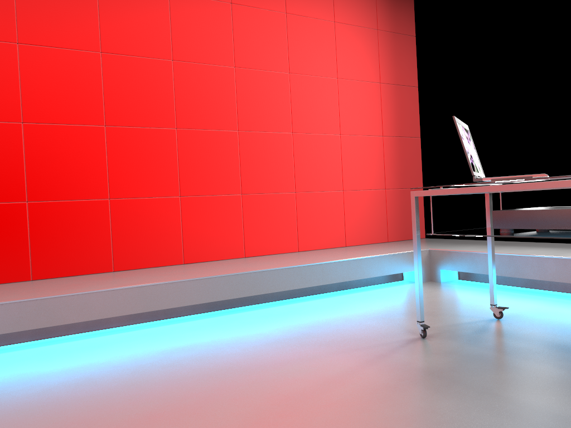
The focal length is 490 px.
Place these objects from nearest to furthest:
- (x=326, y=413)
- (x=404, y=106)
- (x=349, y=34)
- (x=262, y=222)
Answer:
(x=326, y=413) → (x=262, y=222) → (x=349, y=34) → (x=404, y=106)

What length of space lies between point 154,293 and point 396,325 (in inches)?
51.7

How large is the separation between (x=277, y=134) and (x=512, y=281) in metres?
2.09

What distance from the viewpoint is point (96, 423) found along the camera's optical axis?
1515 millimetres

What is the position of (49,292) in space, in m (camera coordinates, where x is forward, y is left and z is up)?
(2.60, 1.24, -0.41)

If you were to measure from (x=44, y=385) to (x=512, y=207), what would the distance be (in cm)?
362

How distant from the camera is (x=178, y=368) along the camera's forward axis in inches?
79.4

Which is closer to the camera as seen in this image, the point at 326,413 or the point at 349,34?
the point at 326,413

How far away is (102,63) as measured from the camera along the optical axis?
337 cm

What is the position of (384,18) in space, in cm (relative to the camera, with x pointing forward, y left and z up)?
(468, -94, 185)

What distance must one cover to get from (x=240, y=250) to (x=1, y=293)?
171 centimetres

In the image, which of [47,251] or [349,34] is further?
[349,34]

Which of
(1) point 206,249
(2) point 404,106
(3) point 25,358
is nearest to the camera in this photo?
(3) point 25,358

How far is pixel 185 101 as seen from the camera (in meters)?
3.67

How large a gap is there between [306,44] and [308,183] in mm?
1184

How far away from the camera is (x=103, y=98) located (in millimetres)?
3372

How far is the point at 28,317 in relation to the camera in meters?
2.41

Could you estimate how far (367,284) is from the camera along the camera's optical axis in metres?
3.76

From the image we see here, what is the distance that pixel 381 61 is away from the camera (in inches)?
183

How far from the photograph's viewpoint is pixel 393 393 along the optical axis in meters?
1.63

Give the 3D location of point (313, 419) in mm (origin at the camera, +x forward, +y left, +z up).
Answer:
(1466, -83, -609)

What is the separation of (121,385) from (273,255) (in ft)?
7.24
